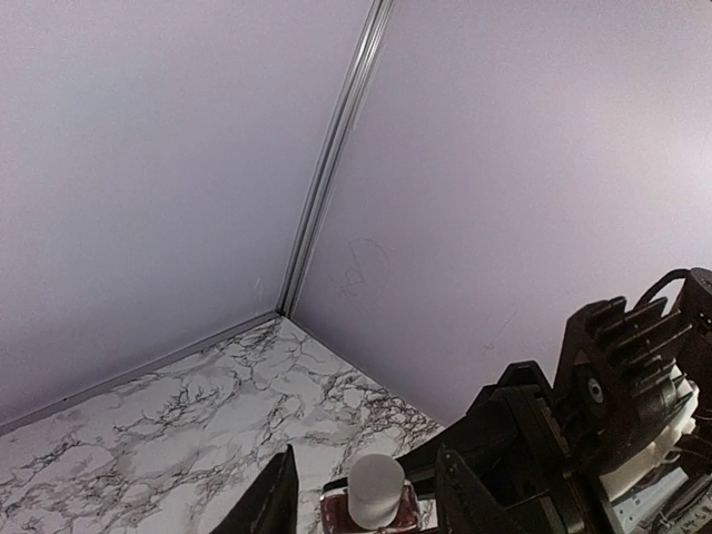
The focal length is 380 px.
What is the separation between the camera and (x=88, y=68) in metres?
0.300

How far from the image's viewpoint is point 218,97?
1.563ft

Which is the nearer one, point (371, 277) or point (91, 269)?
point (91, 269)

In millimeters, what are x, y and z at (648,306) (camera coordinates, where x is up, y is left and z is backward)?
(-8, -67, -71)

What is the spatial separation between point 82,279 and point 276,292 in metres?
0.477

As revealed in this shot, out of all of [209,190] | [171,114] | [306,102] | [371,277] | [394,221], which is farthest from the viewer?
[371,277]

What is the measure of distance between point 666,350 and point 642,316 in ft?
0.034

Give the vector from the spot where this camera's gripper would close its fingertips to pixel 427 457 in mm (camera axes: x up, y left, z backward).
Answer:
(-16, -23, -35)

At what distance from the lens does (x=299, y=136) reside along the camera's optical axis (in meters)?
0.666

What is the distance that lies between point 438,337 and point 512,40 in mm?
570

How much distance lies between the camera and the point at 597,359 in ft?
0.246

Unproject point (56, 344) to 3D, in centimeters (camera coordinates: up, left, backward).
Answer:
(-10.2, 44.7, -41.5)

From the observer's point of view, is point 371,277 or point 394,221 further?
point 371,277

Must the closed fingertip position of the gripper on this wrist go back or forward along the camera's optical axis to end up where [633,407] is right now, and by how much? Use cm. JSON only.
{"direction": "back", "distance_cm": 3.0}

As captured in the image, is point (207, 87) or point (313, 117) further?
point (313, 117)

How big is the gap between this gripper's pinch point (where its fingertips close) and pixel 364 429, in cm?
57.8

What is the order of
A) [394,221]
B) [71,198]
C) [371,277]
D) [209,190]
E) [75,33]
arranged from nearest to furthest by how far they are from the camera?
[75,33], [71,198], [209,190], [394,221], [371,277]

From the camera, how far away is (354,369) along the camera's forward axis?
772 millimetres

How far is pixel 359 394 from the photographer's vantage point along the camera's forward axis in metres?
0.709

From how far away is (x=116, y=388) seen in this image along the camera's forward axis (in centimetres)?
50.3

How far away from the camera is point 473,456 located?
0.415 feet

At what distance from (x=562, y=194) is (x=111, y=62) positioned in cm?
66.9

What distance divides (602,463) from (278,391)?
62.4 centimetres

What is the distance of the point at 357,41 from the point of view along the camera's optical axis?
25.41 inches

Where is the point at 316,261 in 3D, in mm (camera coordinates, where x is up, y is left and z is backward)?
(28, 104, -841)

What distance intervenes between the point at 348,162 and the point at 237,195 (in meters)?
0.247

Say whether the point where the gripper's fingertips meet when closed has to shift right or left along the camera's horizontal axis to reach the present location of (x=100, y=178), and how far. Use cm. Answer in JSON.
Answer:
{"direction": "left", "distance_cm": 33.3}
